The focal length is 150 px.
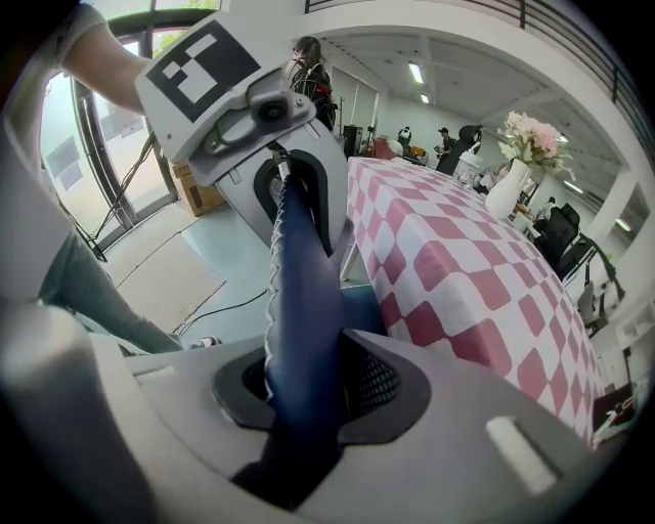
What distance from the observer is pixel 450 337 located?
0.161m

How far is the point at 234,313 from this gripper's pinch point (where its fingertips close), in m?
0.939

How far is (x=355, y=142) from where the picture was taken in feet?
11.605

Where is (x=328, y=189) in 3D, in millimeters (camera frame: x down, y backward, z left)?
(-53, -118, -1)

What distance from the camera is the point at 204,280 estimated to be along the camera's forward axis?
3.040ft

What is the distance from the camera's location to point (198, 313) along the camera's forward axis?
767mm

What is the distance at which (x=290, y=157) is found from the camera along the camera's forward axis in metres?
0.104

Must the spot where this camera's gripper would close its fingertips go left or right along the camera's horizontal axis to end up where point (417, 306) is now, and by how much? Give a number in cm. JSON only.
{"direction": "right", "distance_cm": 16.4}

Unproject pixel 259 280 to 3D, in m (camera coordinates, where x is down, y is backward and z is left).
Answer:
(0.173, -1.000, 0.459)

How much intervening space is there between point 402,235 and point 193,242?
1634 millimetres

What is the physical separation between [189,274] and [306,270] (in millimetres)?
1329

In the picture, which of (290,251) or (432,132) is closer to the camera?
(290,251)

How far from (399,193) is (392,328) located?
310mm

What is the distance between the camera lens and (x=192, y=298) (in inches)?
32.52

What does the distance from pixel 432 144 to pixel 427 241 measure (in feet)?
21.646

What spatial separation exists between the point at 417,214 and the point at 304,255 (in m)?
0.266

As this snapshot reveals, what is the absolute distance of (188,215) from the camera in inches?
56.36

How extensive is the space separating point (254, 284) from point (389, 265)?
911 millimetres

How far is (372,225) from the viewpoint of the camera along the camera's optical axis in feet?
1.383

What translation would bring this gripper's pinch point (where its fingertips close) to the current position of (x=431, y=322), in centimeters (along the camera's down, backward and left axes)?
(5.1, -9.5, -17.0)

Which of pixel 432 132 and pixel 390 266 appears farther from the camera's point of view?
pixel 432 132

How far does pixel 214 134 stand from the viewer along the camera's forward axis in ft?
0.251

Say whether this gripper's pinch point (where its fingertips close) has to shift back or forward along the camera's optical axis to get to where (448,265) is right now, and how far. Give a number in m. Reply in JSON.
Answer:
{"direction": "forward", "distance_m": 0.080}

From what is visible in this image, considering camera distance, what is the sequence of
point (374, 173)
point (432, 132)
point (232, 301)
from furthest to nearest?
point (432, 132)
point (232, 301)
point (374, 173)

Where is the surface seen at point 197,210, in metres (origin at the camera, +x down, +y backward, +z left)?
(-0.512, -1.405, 1.461)

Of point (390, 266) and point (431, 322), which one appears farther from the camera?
point (390, 266)

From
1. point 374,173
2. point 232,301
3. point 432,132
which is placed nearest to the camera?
point 374,173
